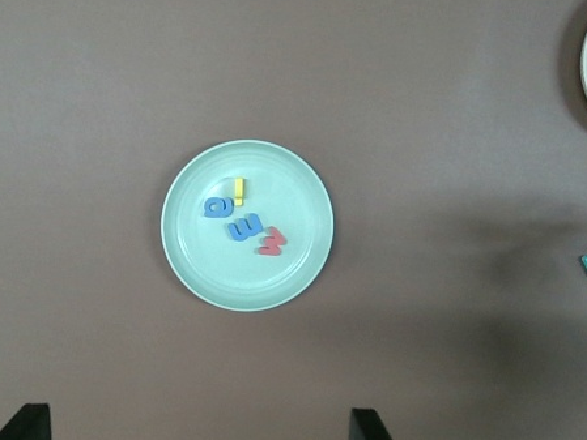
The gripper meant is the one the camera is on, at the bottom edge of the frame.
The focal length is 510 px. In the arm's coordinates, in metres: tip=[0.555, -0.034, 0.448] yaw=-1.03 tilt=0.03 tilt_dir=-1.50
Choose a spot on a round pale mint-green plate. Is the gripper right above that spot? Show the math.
Round pale mint-green plate: pixel (224, 272)
Going straight down, the gripper lands at: (214, 256)
Offset right in the picture ≈ 0.011 m
Offset up in the picture ≈ -0.020 m
Picture right, in the arm's axes = (cos(yaw), sin(yaw)) = (cos(-1.03), sin(-1.03)) = (0.515, -0.857)
Picture up, in the arm's axes = (-sin(yaw), cos(yaw)) = (0.857, 0.515)
Move = offset right × picture right + offset up × picture up = 0.011 × (0.515, -0.857) + (-0.020) × (0.857, 0.515) = (-0.011, -0.020) m
Goal = tip + move = (0.555, -0.034) + (-0.011, -0.020) = (0.544, -0.054) m
Distance to move = √((-0.011)² + (-0.020)²) = 0.023 m
Lined up (within 0.02 m)? 0.023 ≥ 0.02, so no
